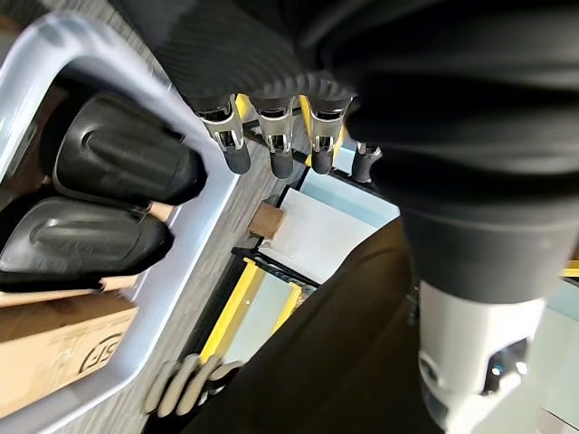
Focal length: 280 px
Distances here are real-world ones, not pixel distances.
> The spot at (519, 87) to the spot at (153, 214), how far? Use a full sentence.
The real-world distance between the spot at (519, 87) and the spot at (153, 214) is approximately 509 millimeters.
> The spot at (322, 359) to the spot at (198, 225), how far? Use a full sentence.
The real-world distance between the spot at (322, 359) and the spot at (198, 225) is approximately 439 millimeters.
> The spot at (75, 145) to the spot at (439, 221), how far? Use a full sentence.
The real-world distance between the spot at (75, 145) and the spot at (439, 221) is approximately 408 millimeters.
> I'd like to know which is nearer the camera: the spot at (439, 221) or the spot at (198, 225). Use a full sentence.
Of the spot at (439, 221) and the spot at (198, 225), the shallower in depth is the spot at (439, 221).
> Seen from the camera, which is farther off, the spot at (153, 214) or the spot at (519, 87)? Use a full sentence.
Between the spot at (153, 214) and the spot at (519, 87), the object deeper in the scene is the spot at (153, 214).
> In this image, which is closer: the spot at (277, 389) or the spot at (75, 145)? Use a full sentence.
From the camera's viewpoint, the closer of the spot at (277, 389) and the spot at (75, 145) is the spot at (277, 389).
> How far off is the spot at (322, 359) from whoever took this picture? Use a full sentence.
From where the picture was taken, the spot at (322, 359) is about 145 millimeters away.
